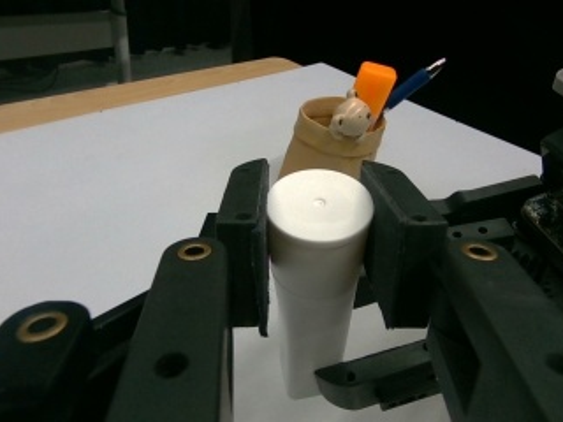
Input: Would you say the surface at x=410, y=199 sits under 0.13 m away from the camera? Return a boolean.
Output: true
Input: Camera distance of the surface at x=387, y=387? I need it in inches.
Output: 4.9 in
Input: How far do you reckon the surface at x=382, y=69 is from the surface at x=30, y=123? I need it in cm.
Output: 36.2 cm
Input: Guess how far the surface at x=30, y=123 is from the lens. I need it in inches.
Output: 15.9 in
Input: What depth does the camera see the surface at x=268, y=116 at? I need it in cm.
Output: 46.6 cm
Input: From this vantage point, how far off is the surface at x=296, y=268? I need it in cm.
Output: 8.2 cm
